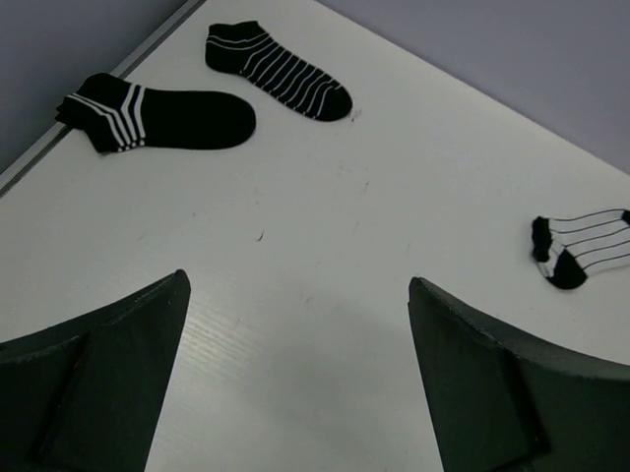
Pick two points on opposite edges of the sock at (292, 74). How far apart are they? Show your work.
Physical span ≈ 19.8 cm
Opposite edges: (209, 32), (351, 105)
Span in the image = √((351 - 209)² + (105 - 32)²) = 160 px
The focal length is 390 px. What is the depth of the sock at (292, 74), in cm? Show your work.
Distance = focal length · physical span / span in the image = 390 · 19.8 / 160 = 48.3 cm
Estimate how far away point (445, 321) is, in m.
0.107
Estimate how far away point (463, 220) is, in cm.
46.9
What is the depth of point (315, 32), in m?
0.538
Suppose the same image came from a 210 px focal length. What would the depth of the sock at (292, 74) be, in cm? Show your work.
Distance = focal length · physical span / span in the image = 210 · 19.8 / 160 = 26.0 cm
